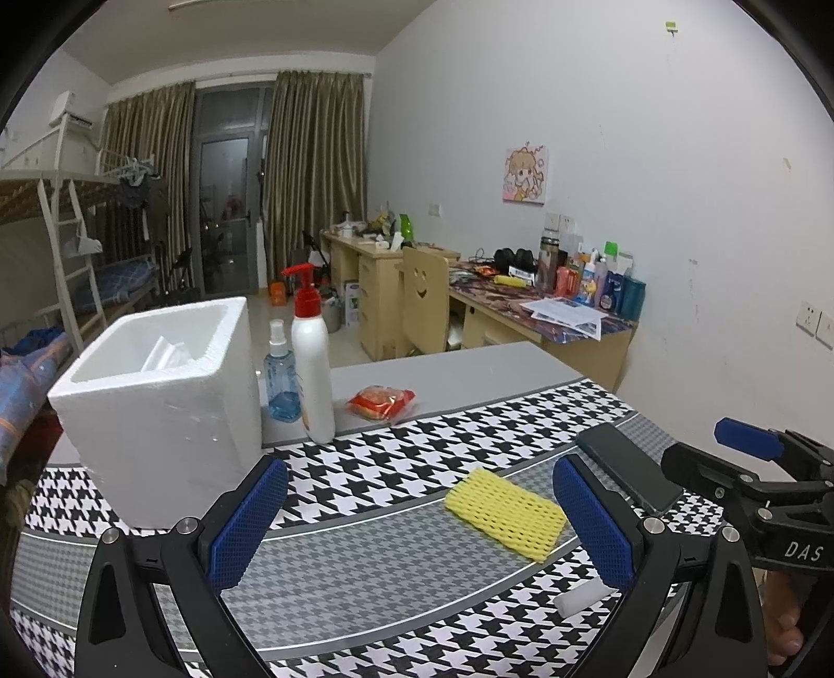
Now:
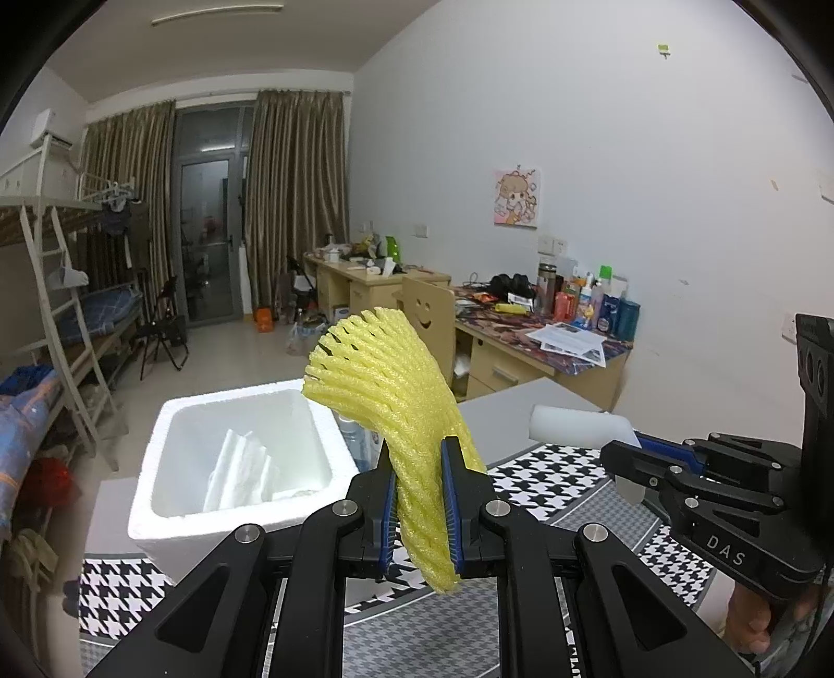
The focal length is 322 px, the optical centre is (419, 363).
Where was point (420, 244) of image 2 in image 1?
[434, 222]
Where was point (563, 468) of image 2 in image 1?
[520, 426]
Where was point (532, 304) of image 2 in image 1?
[534, 279]
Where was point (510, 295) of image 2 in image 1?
[511, 268]
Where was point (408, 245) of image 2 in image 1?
[421, 223]
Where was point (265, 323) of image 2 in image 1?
[278, 296]
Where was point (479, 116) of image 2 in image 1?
[491, 94]
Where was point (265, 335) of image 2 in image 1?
[278, 308]
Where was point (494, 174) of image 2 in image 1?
[504, 151]
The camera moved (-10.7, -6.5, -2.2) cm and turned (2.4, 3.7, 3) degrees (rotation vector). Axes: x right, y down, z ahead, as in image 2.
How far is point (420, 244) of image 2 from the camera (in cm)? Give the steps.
Same point in image 1: (434, 222)
Lens distortion: too large to triangulate
Depth by eye ≈ 225.7 cm
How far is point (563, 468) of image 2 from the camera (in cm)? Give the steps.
Same point in image 1: (520, 426)
Lens distortion: too large to triangulate
Depth by eye ≈ 43.7 cm
